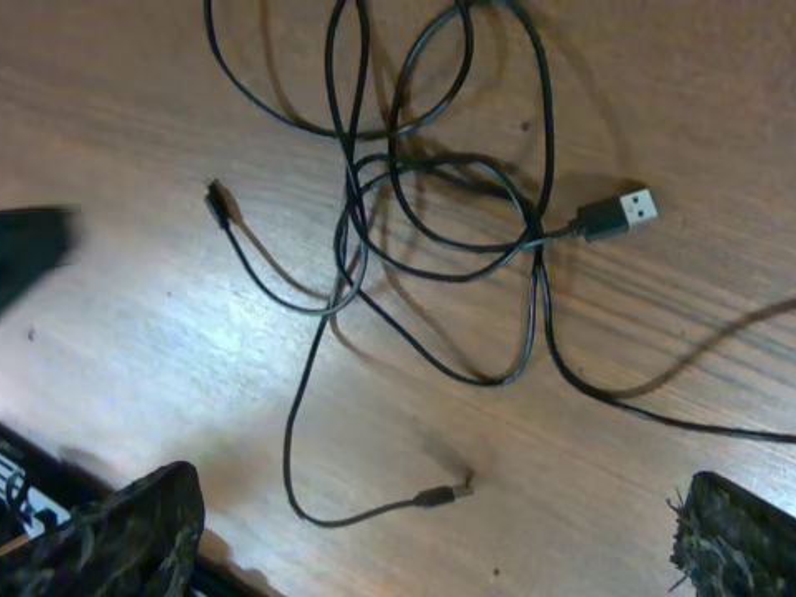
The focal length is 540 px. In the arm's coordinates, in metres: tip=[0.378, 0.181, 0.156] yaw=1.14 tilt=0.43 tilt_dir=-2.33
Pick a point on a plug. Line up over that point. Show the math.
Plug: pixel (609, 216)
Where the gripper would land: (599, 279)
Offset right in the picture ≈ 0.003 m
Offset up in the picture ≈ 0.029 m
Picture right, in the arm's axes = (cos(yaw), sin(yaw)) = (cos(1.14), sin(1.14)) = (0.418, 0.909)
Picture up, in the arm's axes = (-sin(yaw), cos(yaw)) = (-0.909, 0.418)
Move = offset right × picture right + offset up × picture up = 0.003 × (0.418, 0.909) + 0.029 × (-0.909, 0.418) = (-0.025, 0.015) m
Goal = tip + move = (0.378, 0.181) + (-0.025, 0.015) = (0.353, 0.196) m
Distance to move = √((-0.025)² + 0.015²) = 0.029 m
Lined up before moving (within 0.02 m)? 0.029 ≥ 0.02, so no
